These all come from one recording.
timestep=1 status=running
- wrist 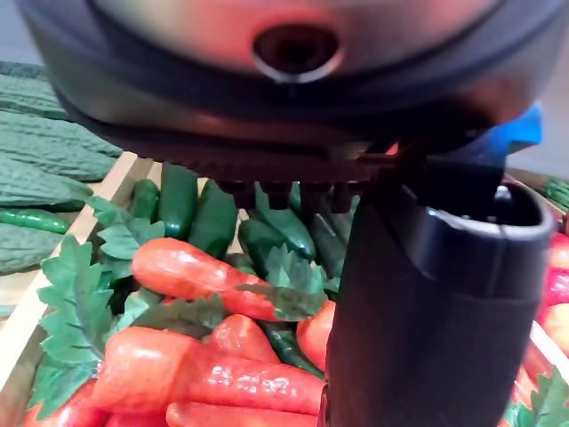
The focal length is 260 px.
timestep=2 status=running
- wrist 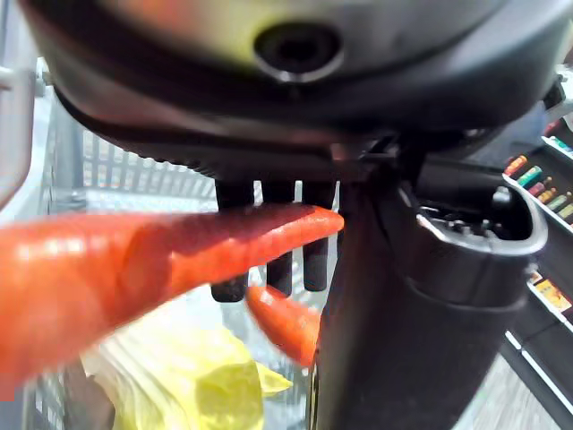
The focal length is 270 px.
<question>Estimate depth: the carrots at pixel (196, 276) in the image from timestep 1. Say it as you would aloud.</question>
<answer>twenty centimetres</answer>
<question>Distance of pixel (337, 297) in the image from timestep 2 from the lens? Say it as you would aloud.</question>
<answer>seven centimetres</answer>
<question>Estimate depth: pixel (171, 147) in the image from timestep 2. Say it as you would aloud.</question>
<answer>six centimetres</answer>
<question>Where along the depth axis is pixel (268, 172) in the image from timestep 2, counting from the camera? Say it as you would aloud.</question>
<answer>seven centimetres</answer>
